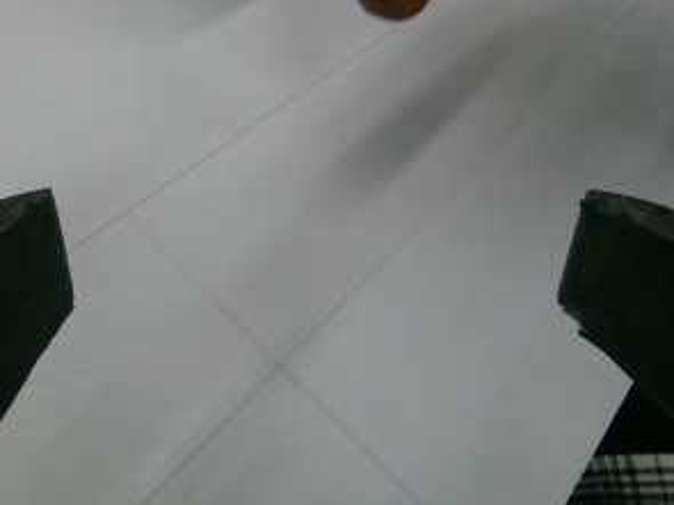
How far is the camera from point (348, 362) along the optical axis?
194 millimetres

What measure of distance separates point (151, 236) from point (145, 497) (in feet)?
0.325

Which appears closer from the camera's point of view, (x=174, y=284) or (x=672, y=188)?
(x=174, y=284)

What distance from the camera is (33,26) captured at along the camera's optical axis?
0.240 meters

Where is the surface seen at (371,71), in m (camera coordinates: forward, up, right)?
(0.274, 0.099, 0.018)

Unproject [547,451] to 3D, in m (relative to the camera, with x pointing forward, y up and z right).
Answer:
(0.196, -0.075, 0.078)

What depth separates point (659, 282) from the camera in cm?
7.7

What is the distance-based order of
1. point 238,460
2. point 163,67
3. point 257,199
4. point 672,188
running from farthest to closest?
point 672,188 > point 163,67 > point 257,199 > point 238,460

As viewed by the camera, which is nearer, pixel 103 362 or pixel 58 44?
pixel 103 362

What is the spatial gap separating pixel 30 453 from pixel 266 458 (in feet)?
0.259

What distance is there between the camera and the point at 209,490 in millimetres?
161

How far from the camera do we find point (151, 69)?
24.3 centimetres

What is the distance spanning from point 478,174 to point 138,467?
201 mm

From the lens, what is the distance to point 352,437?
0.181 metres

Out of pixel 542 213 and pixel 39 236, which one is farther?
pixel 542 213

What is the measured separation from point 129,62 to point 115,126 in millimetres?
43

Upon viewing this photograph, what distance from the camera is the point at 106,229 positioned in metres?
0.197

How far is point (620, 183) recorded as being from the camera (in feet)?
0.900

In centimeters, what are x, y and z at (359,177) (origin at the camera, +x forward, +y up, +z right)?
(23.8, 3.6, 1.0)

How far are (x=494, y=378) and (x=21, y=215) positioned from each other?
182 mm

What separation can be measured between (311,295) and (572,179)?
0.156 meters

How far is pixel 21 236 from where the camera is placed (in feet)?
0.238

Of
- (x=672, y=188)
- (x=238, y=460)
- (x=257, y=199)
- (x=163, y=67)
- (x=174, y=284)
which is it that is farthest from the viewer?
(x=672, y=188)
